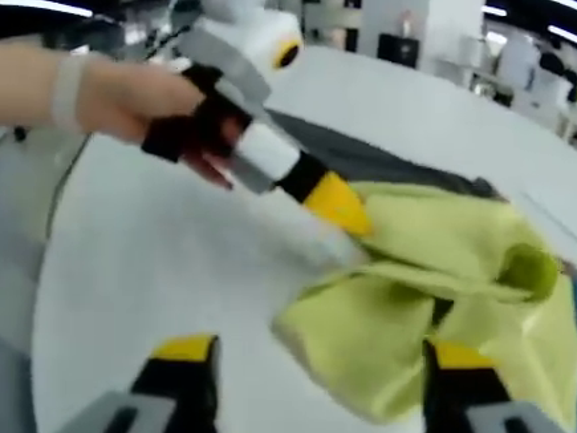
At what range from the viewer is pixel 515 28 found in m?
2.991

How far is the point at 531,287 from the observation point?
12.3 centimetres

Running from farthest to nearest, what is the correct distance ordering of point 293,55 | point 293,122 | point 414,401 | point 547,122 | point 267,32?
point 547,122 > point 293,122 > point 293,55 > point 267,32 > point 414,401

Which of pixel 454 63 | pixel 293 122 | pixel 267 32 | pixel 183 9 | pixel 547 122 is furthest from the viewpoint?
pixel 183 9

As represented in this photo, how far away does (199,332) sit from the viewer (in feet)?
0.527

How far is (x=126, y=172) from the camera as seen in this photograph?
31.9cm

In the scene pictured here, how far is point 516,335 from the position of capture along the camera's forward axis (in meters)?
0.094

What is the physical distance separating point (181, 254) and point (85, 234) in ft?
0.409

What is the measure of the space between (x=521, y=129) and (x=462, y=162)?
1.491ft

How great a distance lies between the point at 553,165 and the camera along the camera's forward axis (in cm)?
37.9

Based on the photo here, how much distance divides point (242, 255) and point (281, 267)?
0.108 feet

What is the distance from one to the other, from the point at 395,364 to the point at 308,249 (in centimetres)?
10.7

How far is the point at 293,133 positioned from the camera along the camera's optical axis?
0.388 metres

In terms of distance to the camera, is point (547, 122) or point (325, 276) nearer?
point (325, 276)

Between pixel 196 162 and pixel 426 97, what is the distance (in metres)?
0.687

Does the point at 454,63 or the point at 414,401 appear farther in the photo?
the point at 454,63

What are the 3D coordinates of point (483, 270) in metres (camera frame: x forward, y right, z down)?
(0.153, 0.132, 0.038)

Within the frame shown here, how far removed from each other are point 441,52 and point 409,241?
2.842 meters

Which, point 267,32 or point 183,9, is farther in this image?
point 183,9

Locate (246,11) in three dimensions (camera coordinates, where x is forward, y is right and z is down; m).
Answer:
(0.145, -0.032, -0.134)

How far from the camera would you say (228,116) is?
0.496 ft

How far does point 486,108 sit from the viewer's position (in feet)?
2.124

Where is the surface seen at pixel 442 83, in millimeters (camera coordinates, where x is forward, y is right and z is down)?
(852, 577, -513)
